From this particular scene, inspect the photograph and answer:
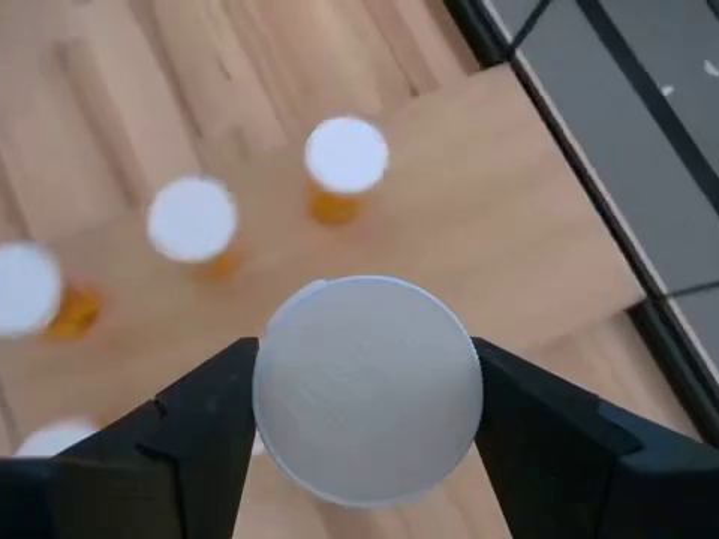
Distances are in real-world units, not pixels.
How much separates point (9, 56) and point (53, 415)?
293 mm

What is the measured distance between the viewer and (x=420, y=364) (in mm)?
99

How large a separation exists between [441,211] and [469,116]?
3.09 inches

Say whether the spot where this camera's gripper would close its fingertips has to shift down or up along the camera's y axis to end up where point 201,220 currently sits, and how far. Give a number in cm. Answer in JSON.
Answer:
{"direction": "up", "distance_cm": 4.4}

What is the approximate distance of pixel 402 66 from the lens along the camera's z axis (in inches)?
16.30

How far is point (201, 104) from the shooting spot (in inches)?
15.01

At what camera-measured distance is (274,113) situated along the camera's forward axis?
15.27 inches

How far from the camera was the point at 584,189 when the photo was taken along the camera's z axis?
0.39 meters

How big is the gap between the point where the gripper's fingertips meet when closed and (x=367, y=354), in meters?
0.01

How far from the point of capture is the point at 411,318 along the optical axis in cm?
10.1

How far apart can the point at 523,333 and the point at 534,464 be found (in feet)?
0.86

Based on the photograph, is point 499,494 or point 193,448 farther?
point 499,494

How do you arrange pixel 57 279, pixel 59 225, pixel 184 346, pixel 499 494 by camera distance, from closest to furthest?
1. pixel 499 494
2. pixel 57 279
3. pixel 184 346
4. pixel 59 225

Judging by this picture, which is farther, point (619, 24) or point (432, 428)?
point (619, 24)

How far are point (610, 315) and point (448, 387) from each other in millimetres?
286

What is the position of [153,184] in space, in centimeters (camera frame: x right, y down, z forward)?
(-15.7, -6.4, 36.0)

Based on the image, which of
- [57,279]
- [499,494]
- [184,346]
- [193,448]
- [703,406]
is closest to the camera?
[193,448]

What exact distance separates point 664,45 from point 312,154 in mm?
1706

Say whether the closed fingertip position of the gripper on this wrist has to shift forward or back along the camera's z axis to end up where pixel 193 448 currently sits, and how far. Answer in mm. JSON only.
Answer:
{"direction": "back", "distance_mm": 47}

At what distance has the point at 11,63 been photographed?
0.37 m

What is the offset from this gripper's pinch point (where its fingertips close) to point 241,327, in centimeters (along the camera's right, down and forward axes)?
(-7.6, 1.7, 19.3)

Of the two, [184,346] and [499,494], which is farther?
[184,346]

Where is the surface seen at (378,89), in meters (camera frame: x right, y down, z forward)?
(0.015, -0.149, 0.406)

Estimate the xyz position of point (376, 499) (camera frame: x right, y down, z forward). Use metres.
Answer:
(0.003, 0.044, 0.094)

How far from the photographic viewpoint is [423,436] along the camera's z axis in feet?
0.32

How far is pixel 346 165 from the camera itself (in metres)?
0.27

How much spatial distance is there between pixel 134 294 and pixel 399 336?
0.25m
